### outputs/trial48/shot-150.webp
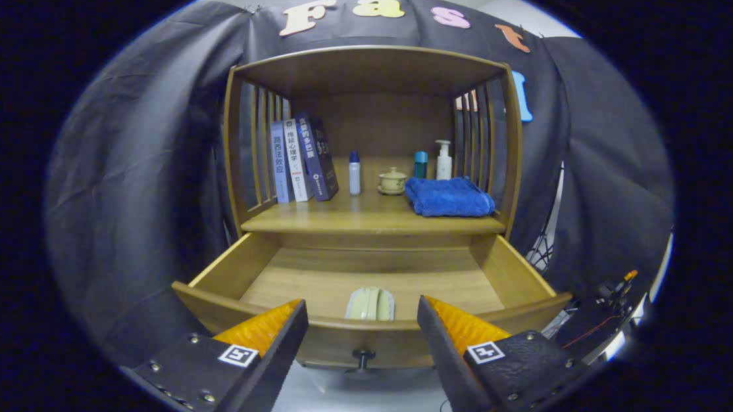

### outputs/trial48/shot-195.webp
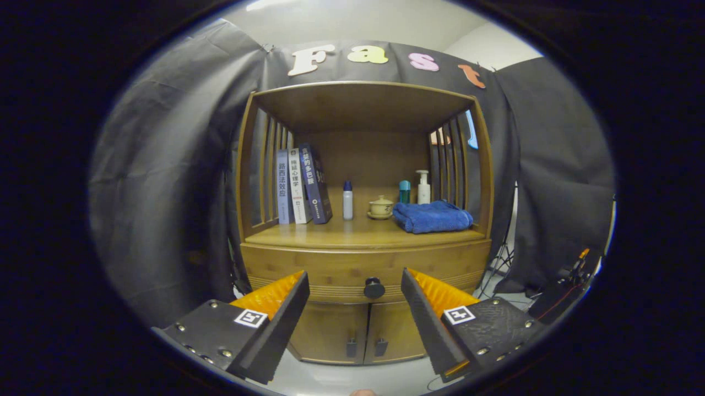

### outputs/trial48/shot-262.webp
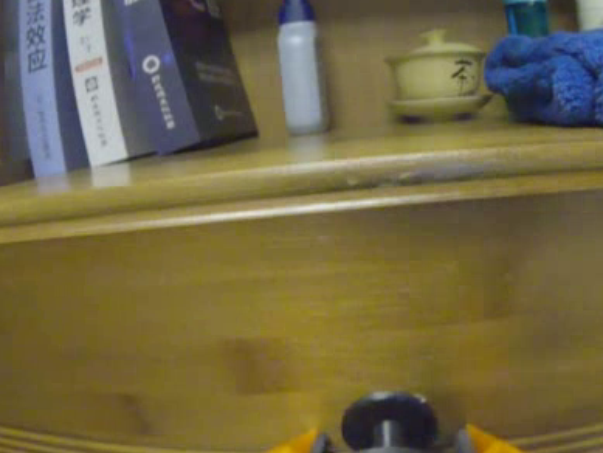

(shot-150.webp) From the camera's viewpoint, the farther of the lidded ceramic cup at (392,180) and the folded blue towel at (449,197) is the lidded ceramic cup.
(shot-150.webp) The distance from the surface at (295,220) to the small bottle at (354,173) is 25 cm.
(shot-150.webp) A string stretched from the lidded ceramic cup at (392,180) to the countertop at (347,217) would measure 21 cm.
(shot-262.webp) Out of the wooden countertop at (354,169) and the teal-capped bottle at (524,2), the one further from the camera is the teal-capped bottle.
